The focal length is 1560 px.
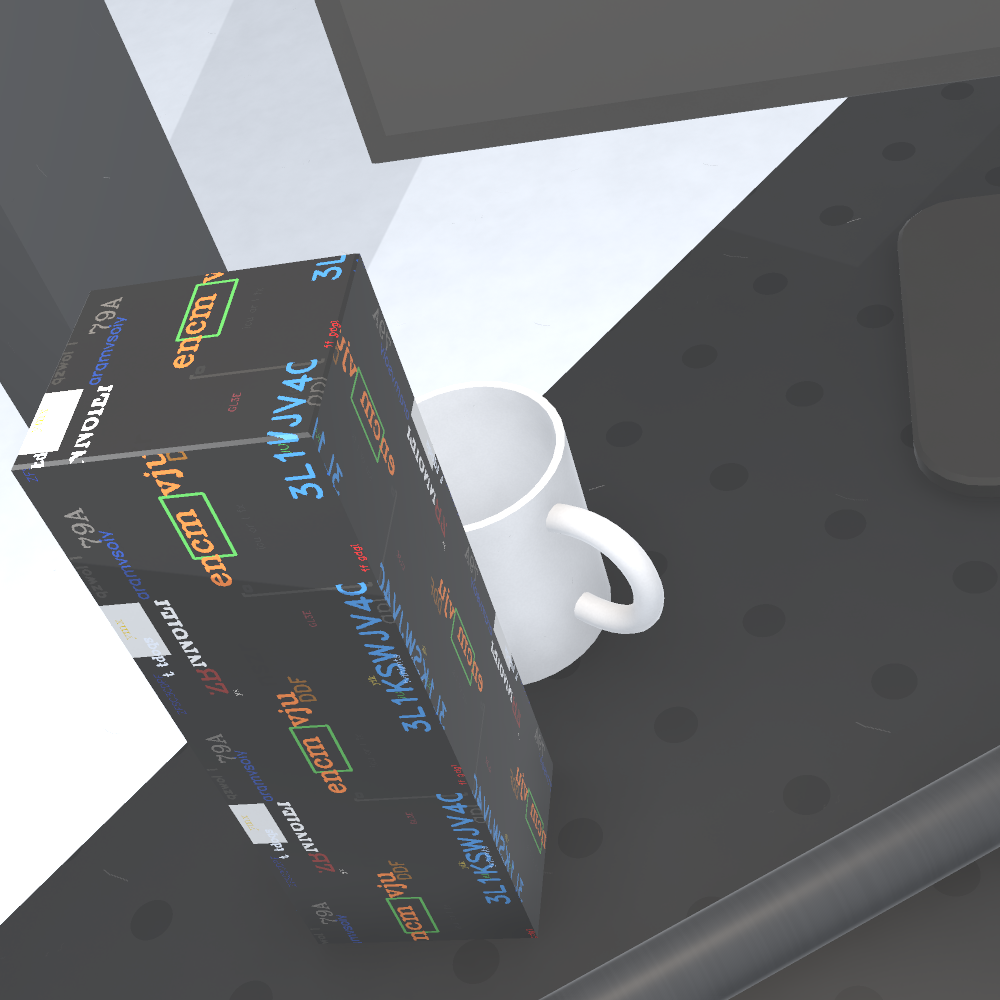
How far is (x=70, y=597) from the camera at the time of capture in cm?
189.1

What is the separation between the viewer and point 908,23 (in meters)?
0.515

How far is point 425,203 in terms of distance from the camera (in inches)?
90.65

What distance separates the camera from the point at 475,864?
1.479 feet

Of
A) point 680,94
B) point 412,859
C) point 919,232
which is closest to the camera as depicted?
point 412,859

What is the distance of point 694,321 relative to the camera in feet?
2.182

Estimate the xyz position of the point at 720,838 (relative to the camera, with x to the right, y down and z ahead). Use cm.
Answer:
(6.9, 10.6, 48.8)

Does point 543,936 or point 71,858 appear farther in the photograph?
point 71,858

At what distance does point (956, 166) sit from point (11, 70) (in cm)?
115.1

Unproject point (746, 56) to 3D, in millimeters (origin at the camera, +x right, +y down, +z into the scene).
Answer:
(84, -151, 531)

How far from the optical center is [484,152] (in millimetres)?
2360

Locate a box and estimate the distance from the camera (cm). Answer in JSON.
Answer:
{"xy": [301, 593], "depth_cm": 36.9}

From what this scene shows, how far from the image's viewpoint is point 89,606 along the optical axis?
1871 millimetres

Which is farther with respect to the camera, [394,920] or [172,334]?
[394,920]

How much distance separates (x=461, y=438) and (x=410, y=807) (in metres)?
0.168

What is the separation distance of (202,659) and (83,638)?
1507 mm

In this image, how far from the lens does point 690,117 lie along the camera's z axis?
1.808ft

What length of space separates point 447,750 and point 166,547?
9.7cm
